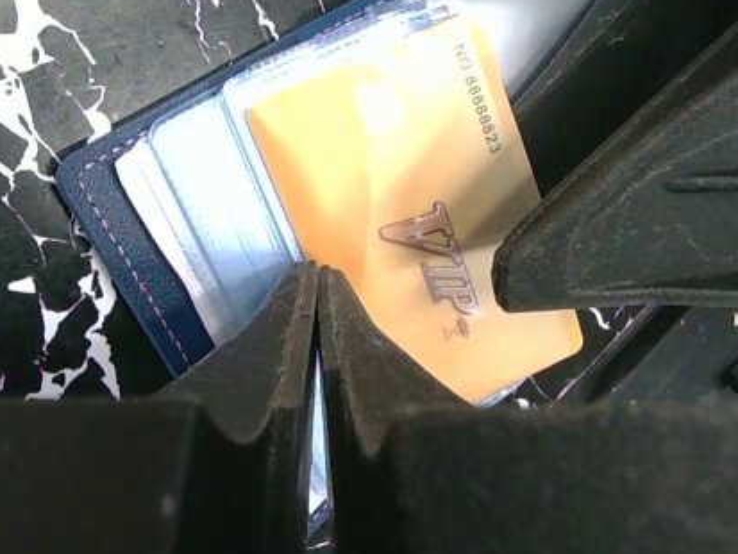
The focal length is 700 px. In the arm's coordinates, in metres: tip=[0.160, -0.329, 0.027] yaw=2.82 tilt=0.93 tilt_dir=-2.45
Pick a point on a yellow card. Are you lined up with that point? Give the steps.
Yellow card: pixel (395, 158)
Spot straight below the gripper: (283, 272)
Error right in the picture ≈ 0.016 m
Error up in the picture ≈ 0.028 m
Picture right, in the arm's axes = (cos(yaw), sin(yaw)) = (cos(2.82), sin(2.82)) = (-0.949, 0.316)
Picture up, in the arm's axes = (-sin(yaw), cos(yaw)) = (-0.316, -0.949)
Move = error right * picture right + error up * picture up = 0.016 * (-0.949, 0.316) + 0.028 * (-0.316, -0.949) = (-0.024, -0.022) m
New position = tip + move = (0.160, -0.329) + (-0.024, -0.022) = (0.136, -0.351) m
Distance to move = sqrt((-0.024)^2 + (-0.022)^2) = 0.033 m
Lined up (within 0.02 m)? 0.033 >= 0.02, so no
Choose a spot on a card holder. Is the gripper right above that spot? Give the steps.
Card holder: pixel (113, 202)
Spot straight below the gripper: (283, 272)
Error right in the picture ≈ -0.039 m
Error up in the picture ≈ 0.020 m
Picture right, in the arm's axes = (cos(yaw), sin(yaw)) = (cos(2.82), sin(2.82)) = (-0.949, 0.316)
Picture up, in the arm's axes = (-sin(yaw), cos(yaw)) = (-0.316, -0.949)
Move = error right * picture right + error up * picture up = -0.039 * (-0.949, 0.316) + 0.020 * (-0.316, -0.949) = (0.031, -0.031) m
New position = tip + move = (0.160, -0.329) + (0.031, -0.031) = (0.191, -0.360) m
Distance to move = sqrt(0.031^2 + (-0.031)^2) = 0.044 m
Lined up (within 0.02 m)? 0.044 >= 0.02, so no
